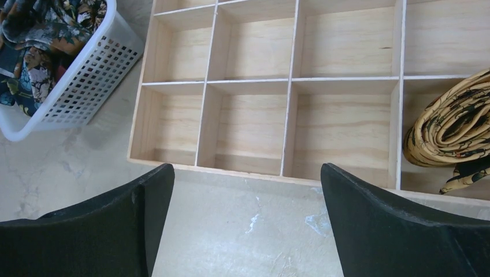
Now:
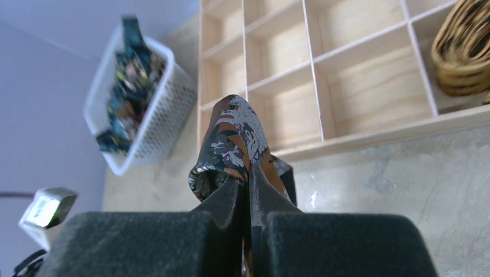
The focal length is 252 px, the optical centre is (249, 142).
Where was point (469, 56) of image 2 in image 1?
[442, 138]
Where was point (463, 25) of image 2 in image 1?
[449, 108]
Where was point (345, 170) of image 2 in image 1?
[293, 201]
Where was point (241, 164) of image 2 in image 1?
moved
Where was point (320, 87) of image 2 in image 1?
[291, 110]
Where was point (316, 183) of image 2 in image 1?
[260, 206]
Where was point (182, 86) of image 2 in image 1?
[122, 45]
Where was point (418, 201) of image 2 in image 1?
hidden
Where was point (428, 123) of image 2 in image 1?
hidden
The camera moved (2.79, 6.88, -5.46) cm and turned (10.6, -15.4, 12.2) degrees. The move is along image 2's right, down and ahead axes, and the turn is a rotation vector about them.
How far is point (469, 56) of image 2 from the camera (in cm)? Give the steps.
Same point in image 1: (442, 138)
Lens distortion: small
With the camera's turn undone = (442, 138) rotated by (-10.6, 15.4, -12.2) degrees = (578, 129)
Shift in x = 578 - 469 = 109 px
Pixels from centre = 578 - 249 = 329 px
Depth = (focal length * move right - pixels from centre * move ahead) / shift = (252 * 2.79 - 329 * (-5.46)) / 109 = (703.08 - (-1796.34)) / 109 = 2499.42 / 109 = 22.9 cm
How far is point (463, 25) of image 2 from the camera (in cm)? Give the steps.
Same point in image 1: (449, 108)
Lens distortion: small
With the camera's turn undone = (449, 108) rotated by (-10.6, 15.4, -12.2) degrees = (572, 90)
Shift in x = 572 - 463 = 109 px
Pixels from centre = 572 - 249 = 323 px
Depth = (focal length * move right - pixels from centre * move ahead) / shift = (252 * 2.79 - 323 * (-5.46)) / 109 = (703.08 - (-1763.58)) / 109 = 2466.66 / 109 = 22.6 cm
